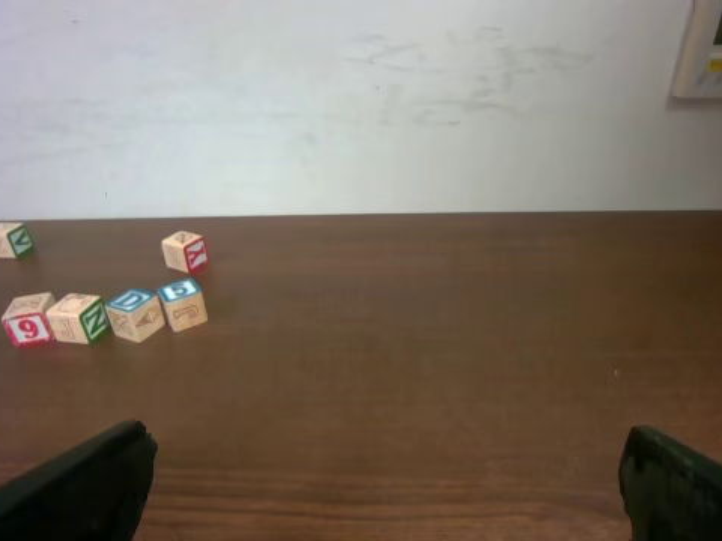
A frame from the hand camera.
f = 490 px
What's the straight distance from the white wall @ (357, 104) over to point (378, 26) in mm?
Estimated: 87 millimetres.

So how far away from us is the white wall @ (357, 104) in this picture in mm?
Its depth is about 575 millimetres.

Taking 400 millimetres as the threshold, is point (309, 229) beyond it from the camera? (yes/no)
yes

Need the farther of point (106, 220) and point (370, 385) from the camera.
Point (106, 220) is more distant.

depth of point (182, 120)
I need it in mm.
The depth is 592 millimetres.

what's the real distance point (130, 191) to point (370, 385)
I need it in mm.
453 millimetres

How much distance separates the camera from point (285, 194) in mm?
Its depth is about 636 millimetres.

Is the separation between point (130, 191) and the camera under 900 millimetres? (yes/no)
yes

